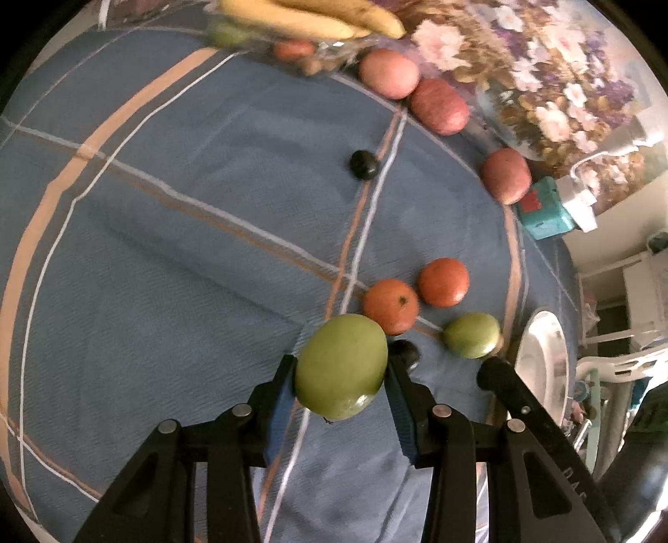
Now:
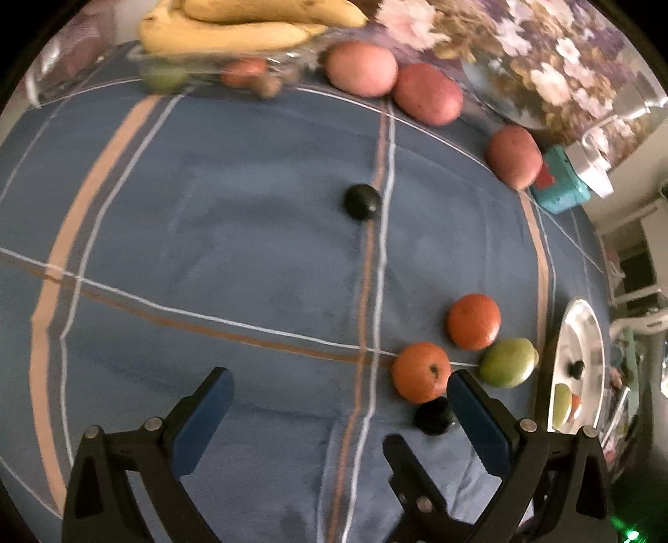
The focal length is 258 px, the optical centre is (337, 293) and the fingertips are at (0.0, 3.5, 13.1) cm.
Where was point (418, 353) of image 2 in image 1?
[389, 284]
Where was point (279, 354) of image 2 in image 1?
[268, 254]
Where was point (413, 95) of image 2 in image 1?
[427, 103]
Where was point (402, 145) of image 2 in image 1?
[407, 138]
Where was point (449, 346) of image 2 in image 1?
[418, 299]
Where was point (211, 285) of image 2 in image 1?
[225, 188]
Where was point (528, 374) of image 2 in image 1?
[490, 348]
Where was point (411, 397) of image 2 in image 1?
[377, 322]
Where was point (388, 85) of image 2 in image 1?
[407, 91]
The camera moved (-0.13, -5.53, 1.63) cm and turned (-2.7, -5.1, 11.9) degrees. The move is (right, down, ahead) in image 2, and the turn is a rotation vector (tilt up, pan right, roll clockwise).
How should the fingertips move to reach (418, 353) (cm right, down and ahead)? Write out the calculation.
In image 1: (389, 284)
Lens distortion: small
With the camera's turn undone = (389, 284) rotated by (2.7, 5.1, -11.9) degrees = (409, 258)
Parallax in y = 258 - 353 = -95 px
Pixels from centre = 258 - 293 = -35 px
Depth = (focal length × move down - pixels from centre × move ahead) / parallax = (258 × (-5.53) - (-35) × 1.63) / (-95) = (-1426.74 - (-57.05)) / (-95) = -1369.69 / (-95) = 14.4 cm
Right of the camera ≈ 4.8 cm
Down from the camera ≈ 3.6 cm
From the fingertips = (right, down, depth) - fingertips = (4.8, 3.6, 14.4) - (0.0, 3.5, 13.1) = (4.8, 0.1, 1.3) cm
Would closing now pinch that exact spot? maybe
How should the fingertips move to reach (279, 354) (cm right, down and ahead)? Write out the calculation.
In image 1: (268, 254)
Lens distortion: small
With the camera's turn undone = (268, 254) rotated by (2.7, 5.1, -11.9) degrees = (284, 255)
Parallax in y = 255 - 354 = -99 px
Pixels from centre = 255 - 293 = -38 px
Depth = (focal length × move down - pixels from centre × move ahead) / parallax = (258 × (-5.53) - (-38) × 1.63) / (-99) = (-1426.74 - (-61.94)) / (-99) = -1364.8 / (-99) = 13.8 cm
Right of the camera ≈ -3.3 cm
Down from the camera ≈ 3.4 cm
From the fingertips = (right, down, depth) - fingertips = (-3.3, 3.4, 13.8) - (0.0, 3.5, 13.1) = (-3.3, -0.1, 0.7) cm
Would closing now pinch that exact spot? maybe
